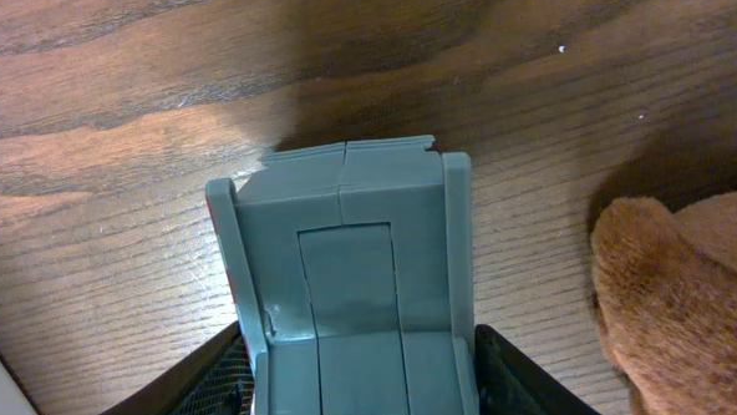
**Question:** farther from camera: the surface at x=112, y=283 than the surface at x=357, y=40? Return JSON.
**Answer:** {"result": true}

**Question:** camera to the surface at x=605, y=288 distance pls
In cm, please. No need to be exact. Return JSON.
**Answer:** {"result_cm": 13}

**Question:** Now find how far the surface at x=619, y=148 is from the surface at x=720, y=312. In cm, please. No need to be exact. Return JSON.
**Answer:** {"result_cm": 6}

